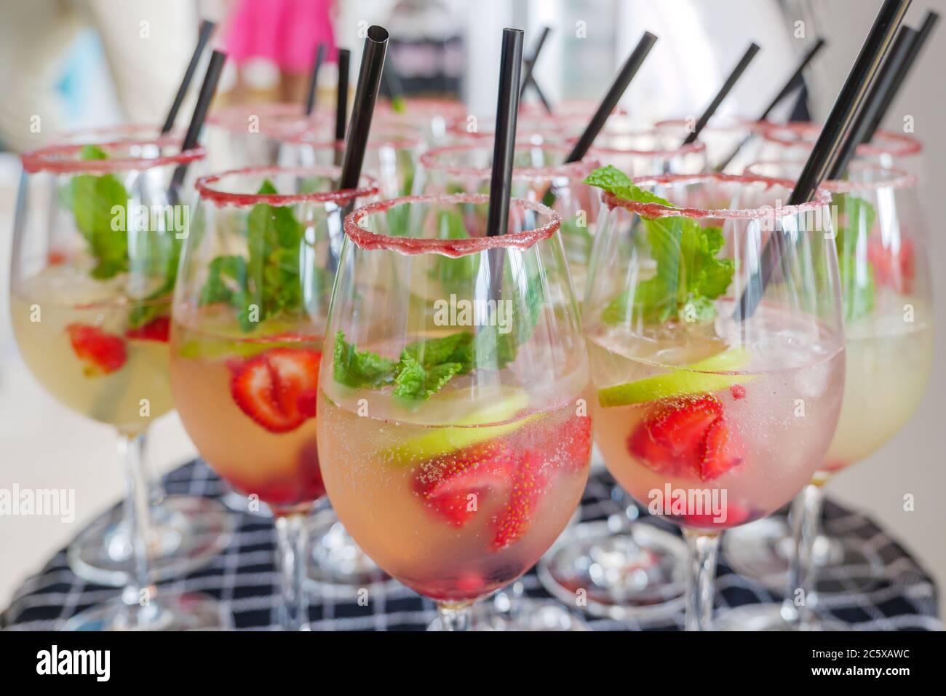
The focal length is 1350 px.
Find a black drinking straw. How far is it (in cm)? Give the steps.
Pixel: (505, 132)
Opposite edges: (495, 235), (513, 30)
Size in the image = √((513 - 495)² + (235 - 30)²) = 206 px
Real size ≈ 6.4 cm
Depth = focal length · real size / size in the image = 1350 · 6.4 / 206 = 41.9 cm
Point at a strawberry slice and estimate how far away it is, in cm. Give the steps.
Pixel: (464, 479)
Opposite edges: (424, 498), (514, 456)
Size in the image = √((514 - 424)² + (498 - 456)²) = 99 px
Real size ≈ 3.0 cm
Depth = focal length · real size / size in the image = 1350 · 3.0 / 99 = 40.9 cm
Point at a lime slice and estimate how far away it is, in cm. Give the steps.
Pixel: (463, 433)
Opposite edges: (386, 459), (528, 405)
Size in the image = √((528 - 386)² + (459 - 405)²) = 152 px
Real size ≈ 4.6 cm
Depth = focal length · real size / size in the image = 1350 · 4.6 / 152 = 40.9 cm
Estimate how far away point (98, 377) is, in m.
0.54
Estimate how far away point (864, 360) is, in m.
0.51
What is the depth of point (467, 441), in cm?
40.6
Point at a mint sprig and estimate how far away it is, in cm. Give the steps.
Pixel: (672, 258)
Opposite edges: (609, 166), (698, 319)
Size in the image = √((698 - 609)² + (319 - 166)²) = 177 px
Real size ≈ 5.8 cm
Depth = focal length · real size / size in the image = 1350 · 5.8 / 177 = 44.2 cm
